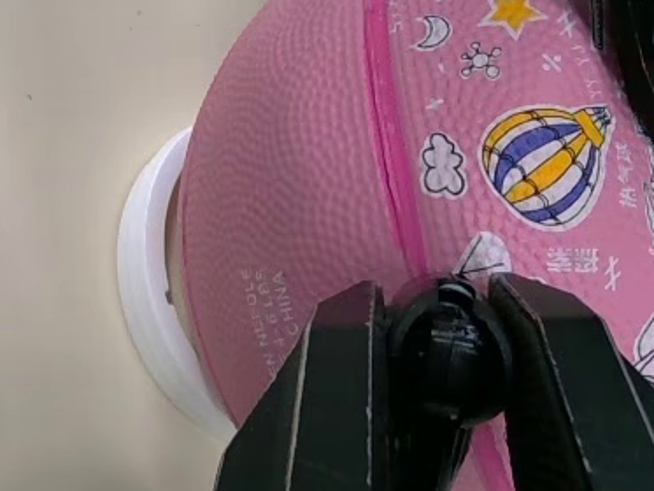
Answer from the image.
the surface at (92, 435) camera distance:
20.6 cm
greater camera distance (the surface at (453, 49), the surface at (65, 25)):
The surface at (65, 25)
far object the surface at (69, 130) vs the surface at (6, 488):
The surface at (69, 130)
